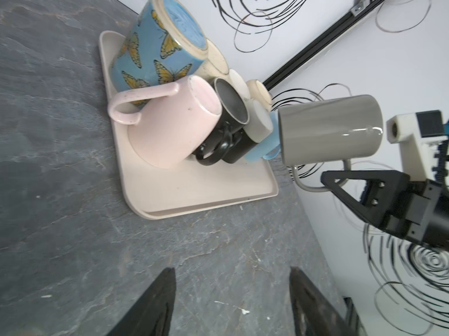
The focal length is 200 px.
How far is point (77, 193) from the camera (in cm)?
18.4
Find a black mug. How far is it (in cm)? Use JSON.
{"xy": [232, 106], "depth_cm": 29.1}
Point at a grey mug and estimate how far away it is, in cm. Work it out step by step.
Location: (329, 128)
Edges: (327, 100), (335, 160)
Size in pixels = √((335 - 327)² + (160 - 100)²) = 61 px
True size ≈ 7.0 cm
Distance = focal length × true size / size in pixels = 200 × 7.0 / 61 = 23.0 cm
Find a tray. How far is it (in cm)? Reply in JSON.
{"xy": [196, 191], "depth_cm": 29.8}
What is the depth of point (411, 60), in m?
0.542
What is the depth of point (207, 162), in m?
0.285
